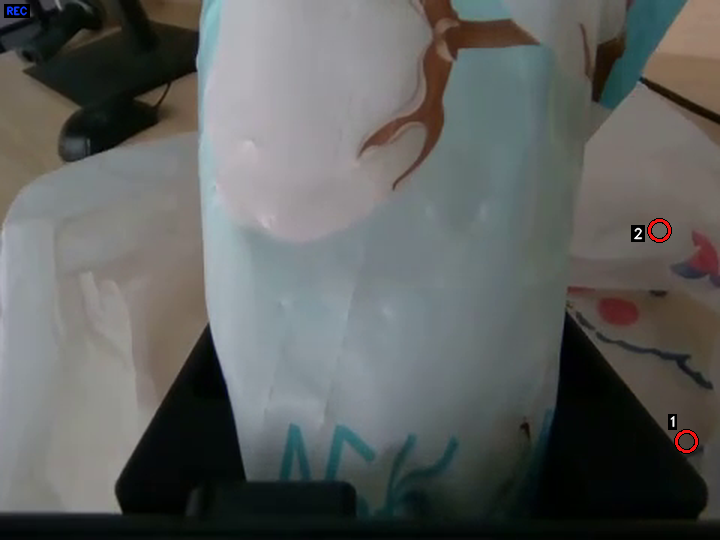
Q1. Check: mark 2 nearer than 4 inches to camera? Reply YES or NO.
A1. NO

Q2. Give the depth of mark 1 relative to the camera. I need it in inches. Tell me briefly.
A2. Looks like 6.6 inches.

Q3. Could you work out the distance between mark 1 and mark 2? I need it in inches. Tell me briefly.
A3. Close to 3.5 inches.

